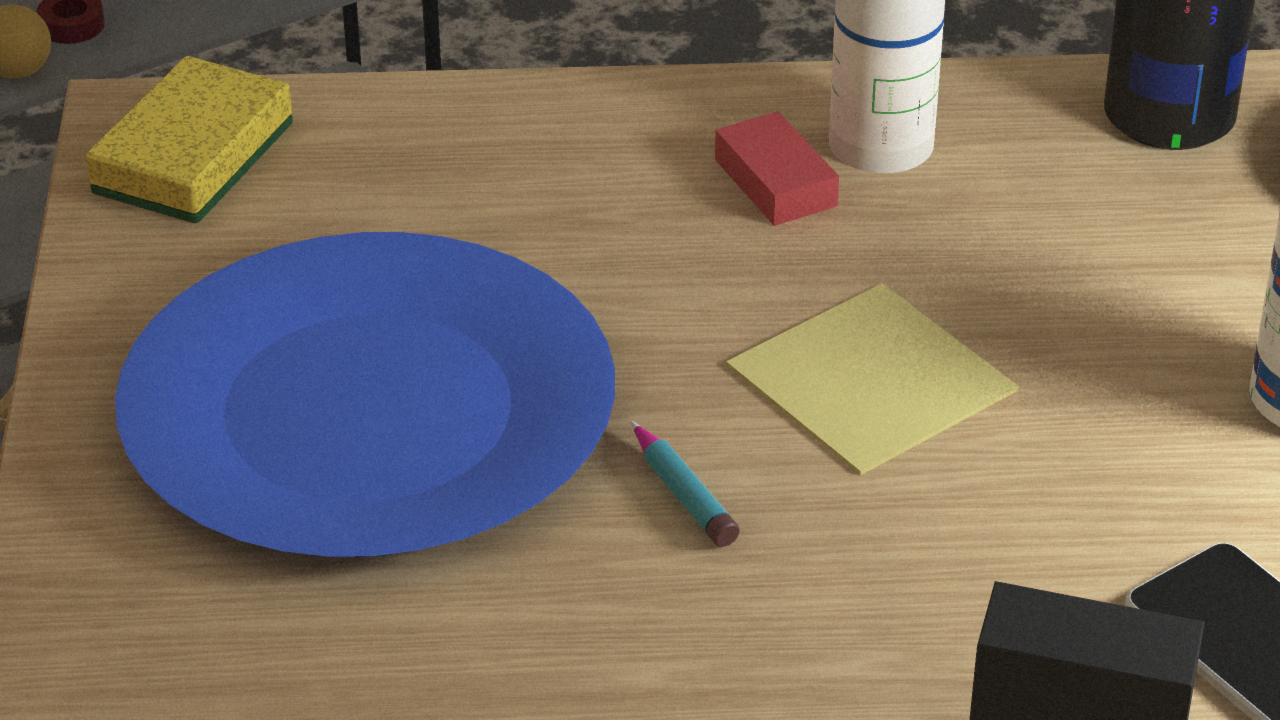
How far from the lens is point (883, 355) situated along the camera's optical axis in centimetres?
155.9

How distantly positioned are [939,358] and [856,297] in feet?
0.214

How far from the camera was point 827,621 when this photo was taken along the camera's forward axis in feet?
4.637

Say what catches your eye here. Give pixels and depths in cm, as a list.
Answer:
- sponge (190, 139): 166.5 cm
- plate (365, 394): 153.4 cm

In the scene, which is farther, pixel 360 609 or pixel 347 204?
pixel 347 204

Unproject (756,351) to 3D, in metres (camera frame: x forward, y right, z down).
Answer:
(1.562, 0.061, -0.004)

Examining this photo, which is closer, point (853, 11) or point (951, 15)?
point (853, 11)

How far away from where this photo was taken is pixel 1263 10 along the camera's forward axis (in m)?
3.494

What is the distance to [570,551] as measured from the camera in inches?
57.10

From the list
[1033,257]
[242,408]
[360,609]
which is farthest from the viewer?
[1033,257]

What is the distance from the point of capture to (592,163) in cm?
169.5

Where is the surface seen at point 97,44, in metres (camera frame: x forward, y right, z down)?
(2.701, -0.492, -0.286)

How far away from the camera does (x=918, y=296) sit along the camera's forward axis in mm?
1602

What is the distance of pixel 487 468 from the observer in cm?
148.6

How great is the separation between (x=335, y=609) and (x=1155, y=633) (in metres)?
0.392

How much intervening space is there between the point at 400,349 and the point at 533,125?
0.712 feet

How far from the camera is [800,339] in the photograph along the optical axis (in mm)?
1569

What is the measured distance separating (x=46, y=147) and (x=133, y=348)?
1805 mm
